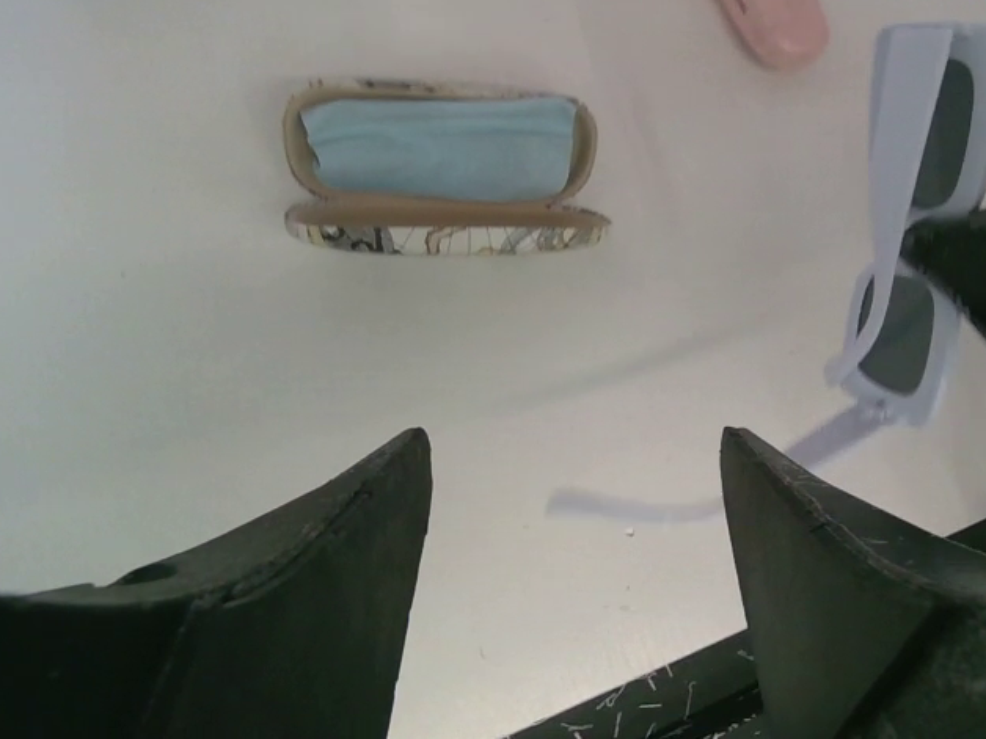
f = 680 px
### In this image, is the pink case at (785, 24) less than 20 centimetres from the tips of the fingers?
No.

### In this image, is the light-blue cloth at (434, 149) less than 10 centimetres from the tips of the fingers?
No.

